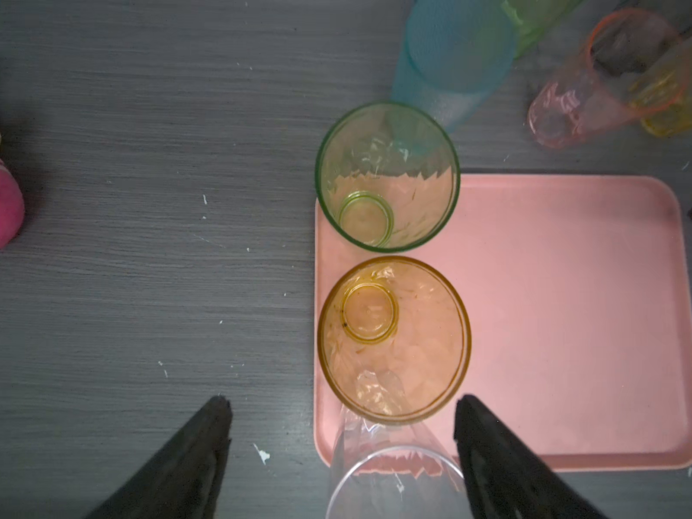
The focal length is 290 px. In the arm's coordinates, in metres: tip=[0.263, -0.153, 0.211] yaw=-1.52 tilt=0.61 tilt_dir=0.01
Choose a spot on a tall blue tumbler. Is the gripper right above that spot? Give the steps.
Tall blue tumbler: at (455, 81)
Spot straight below the gripper: (332, 366)
Offset right in the image ≈ 0.085 m
Offset up in the image ≈ 0.173 m
Image right, in the arm's axes = (cos(yaw), sin(yaw)) = (cos(-1.52), sin(-1.52)) = (0.051, -0.999)
Image up, in the arm's axes = (-sin(yaw), cos(yaw)) = (0.999, 0.051)
Move = offset right * image right + offset up * image up = 0.085 * (0.051, -0.999) + 0.173 * (0.999, 0.051) = (0.177, -0.076) m
Target = tip + move = (0.263, -0.153) + (0.177, -0.076) = (0.440, -0.229) m
Length of the move = sqrt(0.177^2 + (-0.076)^2) = 0.193 m
Lined up (within 0.02 m)? 0.193 >= 0.02, so no
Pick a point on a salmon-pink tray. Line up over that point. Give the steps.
Salmon-pink tray: at (559, 253)
Spot straight below the gripper: (332, 366)
Offset right in the image ≈ 0.240 m
Offset up in the image ≈ 0.076 m
Image right, in the arm's axes = (cos(yaw), sin(yaw)) = (cos(-1.52), sin(-1.52)) = (0.051, -0.999)
Image up, in the arm's axes = (-sin(yaw), cos(yaw)) = (0.999, 0.051)
Move = offset right * image right + offset up * image up = 0.240 * (0.051, -0.999) + 0.076 * (0.999, 0.051) = (0.088, -0.236) m
Target = tip + move = (0.263, -0.153) + (0.088, -0.236) = (0.351, -0.389) m
Length of the move = sqrt(0.088^2 + (-0.236)^2) = 0.252 m
Lined up before the move (within 0.02 m)? 0.252 >= 0.02, so no
